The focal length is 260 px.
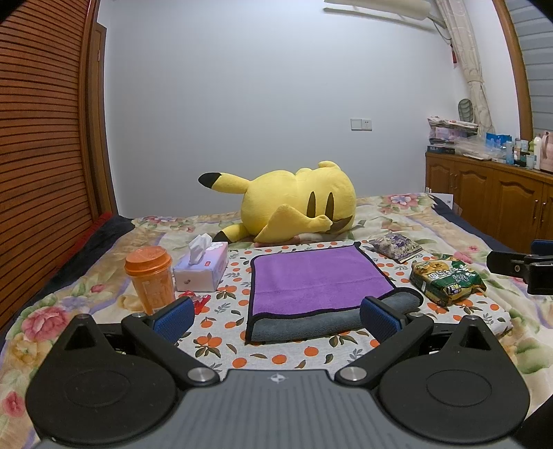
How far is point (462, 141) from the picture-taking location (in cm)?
137.9

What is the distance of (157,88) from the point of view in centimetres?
153.8

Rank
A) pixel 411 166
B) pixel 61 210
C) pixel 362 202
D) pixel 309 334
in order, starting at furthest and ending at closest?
pixel 411 166 → pixel 362 202 → pixel 61 210 → pixel 309 334

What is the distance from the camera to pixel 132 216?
1.868 meters

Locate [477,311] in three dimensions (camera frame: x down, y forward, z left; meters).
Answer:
(0.139, 0.370, -0.380)

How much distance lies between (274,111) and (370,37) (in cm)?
105.6

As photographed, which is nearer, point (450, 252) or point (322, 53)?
point (450, 252)

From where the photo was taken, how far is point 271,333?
37.5 cm

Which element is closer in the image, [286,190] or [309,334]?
[309,334]

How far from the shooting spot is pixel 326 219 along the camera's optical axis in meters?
0.782

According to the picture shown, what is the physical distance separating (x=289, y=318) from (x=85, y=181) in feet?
3.015

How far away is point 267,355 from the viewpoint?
348 millimetres

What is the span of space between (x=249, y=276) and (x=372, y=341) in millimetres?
325

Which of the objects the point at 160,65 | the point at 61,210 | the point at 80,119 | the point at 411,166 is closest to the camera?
the point at 61,210

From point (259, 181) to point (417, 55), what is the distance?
1979mm

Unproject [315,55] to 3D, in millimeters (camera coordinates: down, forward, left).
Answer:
(-1371, 1548, -269)

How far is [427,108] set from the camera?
66.86 inches

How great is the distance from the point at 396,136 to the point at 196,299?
6.378 feet

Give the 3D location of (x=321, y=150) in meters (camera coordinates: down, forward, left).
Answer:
(-0.652, 1.806, -0.310)

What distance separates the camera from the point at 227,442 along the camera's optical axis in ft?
0.122

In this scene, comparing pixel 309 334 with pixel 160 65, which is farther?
pixel 160 65

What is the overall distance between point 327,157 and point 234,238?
124.9cm

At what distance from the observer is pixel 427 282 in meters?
0.442
